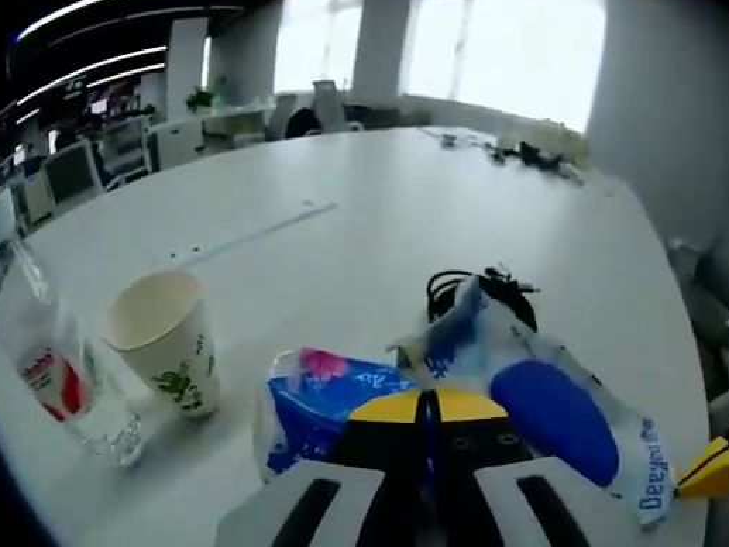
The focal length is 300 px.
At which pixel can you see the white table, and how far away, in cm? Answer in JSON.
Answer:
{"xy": [361, 219], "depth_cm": 42.9}

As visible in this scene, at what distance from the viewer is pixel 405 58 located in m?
2.260

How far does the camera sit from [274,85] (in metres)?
3.640

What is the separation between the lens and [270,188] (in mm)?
534

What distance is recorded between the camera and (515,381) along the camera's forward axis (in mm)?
139

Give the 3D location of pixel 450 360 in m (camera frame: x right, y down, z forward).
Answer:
(0.040, 0.042, 0.136)

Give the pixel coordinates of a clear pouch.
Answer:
(567, 425)

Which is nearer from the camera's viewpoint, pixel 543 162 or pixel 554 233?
pixel 554 233

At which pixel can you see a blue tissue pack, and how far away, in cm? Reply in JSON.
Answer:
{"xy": [316, 416], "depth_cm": 12.9}

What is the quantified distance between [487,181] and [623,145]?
1777 mm

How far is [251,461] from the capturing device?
150 mm

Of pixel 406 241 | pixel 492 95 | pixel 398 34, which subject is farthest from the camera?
pixel 398 34

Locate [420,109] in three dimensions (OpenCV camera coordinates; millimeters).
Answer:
(461, -1494, 2395)

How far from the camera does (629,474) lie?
10.0 centimetres

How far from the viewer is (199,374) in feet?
0.511

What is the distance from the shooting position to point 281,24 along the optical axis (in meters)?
3.148

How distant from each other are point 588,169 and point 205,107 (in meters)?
3.570

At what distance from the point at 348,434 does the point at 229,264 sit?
11.45 inches

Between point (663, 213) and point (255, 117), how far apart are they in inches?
149.98

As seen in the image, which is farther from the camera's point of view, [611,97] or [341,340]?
[611,97]

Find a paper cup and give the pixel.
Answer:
(165,337)

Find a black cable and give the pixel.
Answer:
(506, 293)
